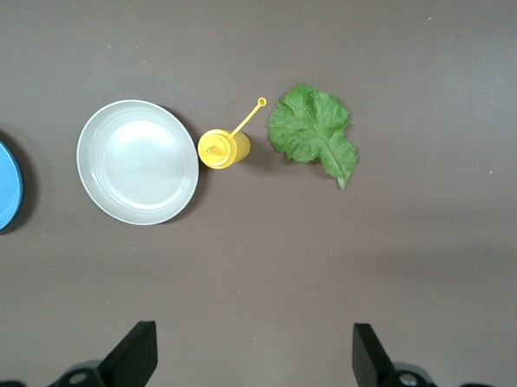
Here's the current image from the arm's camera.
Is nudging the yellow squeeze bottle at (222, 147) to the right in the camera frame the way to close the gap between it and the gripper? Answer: yes
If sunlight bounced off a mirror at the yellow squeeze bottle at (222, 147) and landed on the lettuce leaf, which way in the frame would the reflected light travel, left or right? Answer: right
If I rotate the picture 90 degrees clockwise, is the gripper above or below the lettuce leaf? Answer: above
